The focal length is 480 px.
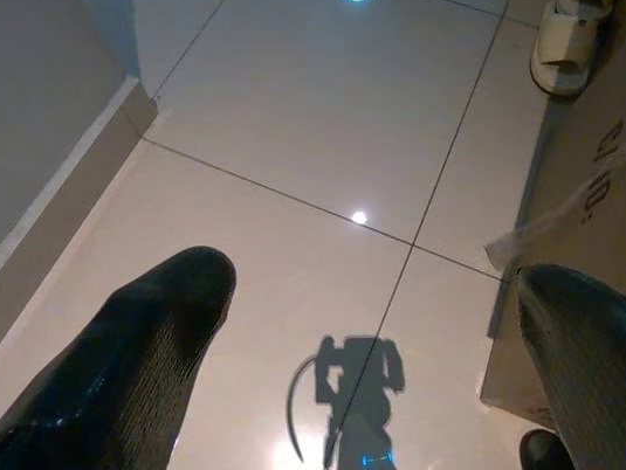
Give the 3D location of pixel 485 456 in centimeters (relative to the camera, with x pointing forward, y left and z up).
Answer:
(68.3, -25.1, -32.4)

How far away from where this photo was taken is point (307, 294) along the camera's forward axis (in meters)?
0.779

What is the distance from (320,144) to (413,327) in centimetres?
36.7

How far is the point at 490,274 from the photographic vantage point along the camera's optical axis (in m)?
0.773

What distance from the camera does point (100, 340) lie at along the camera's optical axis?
0.068 metres

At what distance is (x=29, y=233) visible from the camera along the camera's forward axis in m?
0.739

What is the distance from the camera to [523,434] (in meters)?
0.691

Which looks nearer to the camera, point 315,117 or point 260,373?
point 260,373

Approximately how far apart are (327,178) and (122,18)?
0.549 m

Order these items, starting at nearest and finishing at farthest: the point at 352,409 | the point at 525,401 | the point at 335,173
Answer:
the point at 525,401 → the point at 352,409 → the point at 335,173

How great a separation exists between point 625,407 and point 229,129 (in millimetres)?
875

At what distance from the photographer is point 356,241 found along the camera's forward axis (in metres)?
0.808

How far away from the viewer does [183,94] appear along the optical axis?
3.005ft

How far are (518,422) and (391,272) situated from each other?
0.294 meters

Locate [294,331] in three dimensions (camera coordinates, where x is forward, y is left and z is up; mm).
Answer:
(758, 30, -154)

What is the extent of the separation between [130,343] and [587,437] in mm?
74

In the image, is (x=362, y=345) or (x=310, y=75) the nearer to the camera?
(x=362, y=345)

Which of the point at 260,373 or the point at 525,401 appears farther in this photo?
the point at 260,373

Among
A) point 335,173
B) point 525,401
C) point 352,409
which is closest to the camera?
point 525,401

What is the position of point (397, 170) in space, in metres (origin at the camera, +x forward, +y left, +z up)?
(0.851, -0.151, 0.116)

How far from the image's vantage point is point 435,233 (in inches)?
31.70

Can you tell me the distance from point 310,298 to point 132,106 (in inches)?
17.86

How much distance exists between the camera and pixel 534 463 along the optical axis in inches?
25.72
